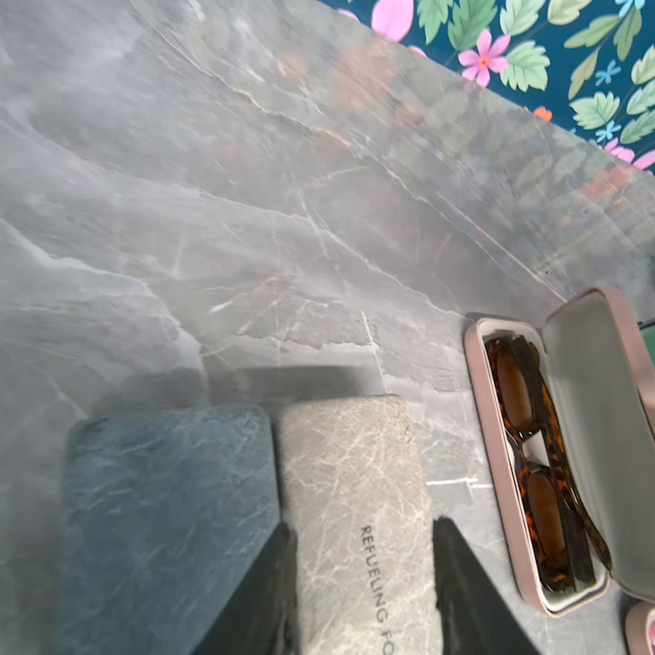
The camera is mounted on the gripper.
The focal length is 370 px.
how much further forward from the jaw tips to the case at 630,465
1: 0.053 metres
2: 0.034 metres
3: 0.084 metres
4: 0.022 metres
3: 0.084 metres
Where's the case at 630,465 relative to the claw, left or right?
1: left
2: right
2: right
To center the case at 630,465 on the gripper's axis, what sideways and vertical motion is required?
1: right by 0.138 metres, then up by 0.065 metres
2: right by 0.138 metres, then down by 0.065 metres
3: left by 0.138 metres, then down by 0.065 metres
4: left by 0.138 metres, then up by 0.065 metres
2: right by 0.138 metres, then down by 0.065 metres
